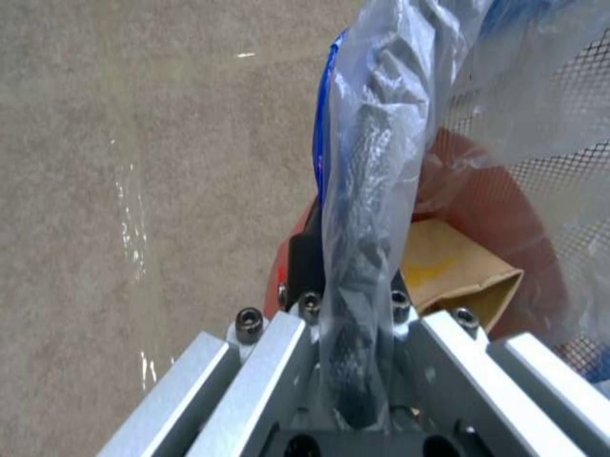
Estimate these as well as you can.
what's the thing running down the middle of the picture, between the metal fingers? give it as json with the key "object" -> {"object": "crumpled clear plastic"}
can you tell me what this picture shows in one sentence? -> a gripper with silver metal fingers has crumpled clear plastic between them, with a brown cardboard box, something reddish and some mesh off to the right, above a plain brownish-grey surface.
The surface at (513,45) nearer to the lens than the point at (509,209)? Write 1 for yes and 0 for no. -> 1
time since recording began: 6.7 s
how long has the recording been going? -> it's been going for 6.7 seconds.
What is the depth value of the surface at (561,94), in cm? Leave out the unit. -> 15.9
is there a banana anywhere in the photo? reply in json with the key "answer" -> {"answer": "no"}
